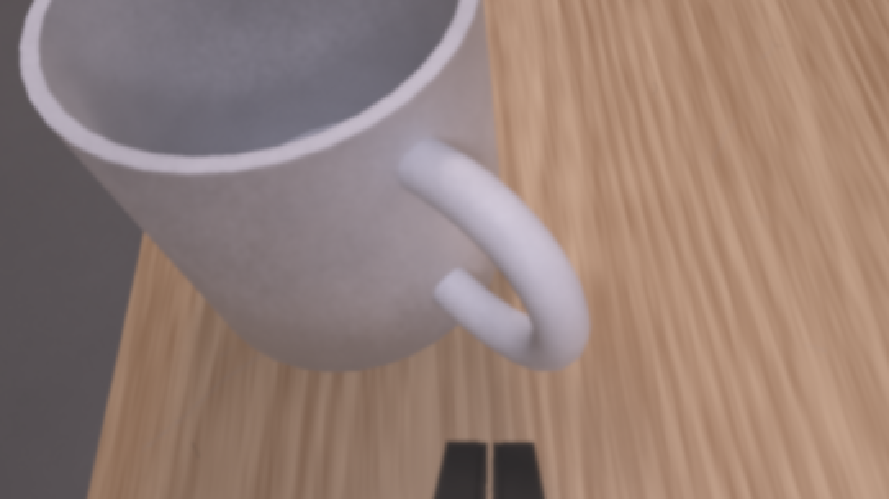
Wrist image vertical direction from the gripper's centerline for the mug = up
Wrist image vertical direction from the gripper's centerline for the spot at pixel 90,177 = up
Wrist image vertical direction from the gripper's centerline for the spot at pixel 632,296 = up
